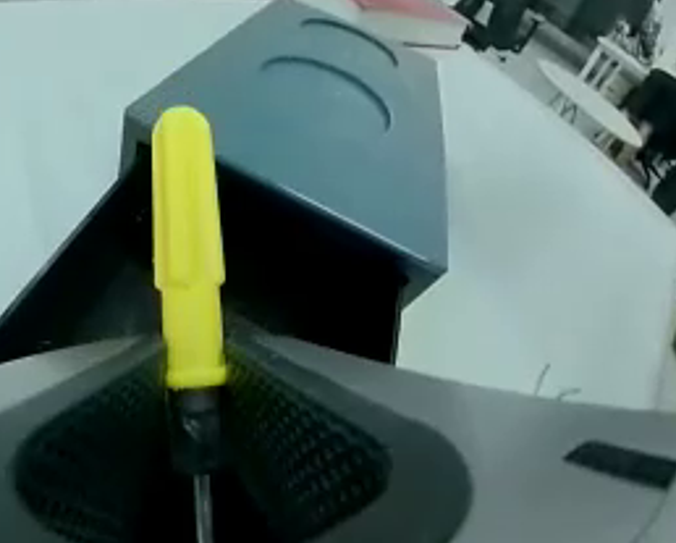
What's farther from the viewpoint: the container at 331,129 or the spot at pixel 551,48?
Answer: The spot at pixel 551,48.
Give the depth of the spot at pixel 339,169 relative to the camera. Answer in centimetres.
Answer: 18.1 centimetres.
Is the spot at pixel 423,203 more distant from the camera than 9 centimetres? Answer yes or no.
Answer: Yes.
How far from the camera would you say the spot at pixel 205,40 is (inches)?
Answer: 12.8 inches.
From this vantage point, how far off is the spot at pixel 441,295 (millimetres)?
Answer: 276 millimetres.
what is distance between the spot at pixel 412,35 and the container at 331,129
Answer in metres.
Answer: 0.429 metres.
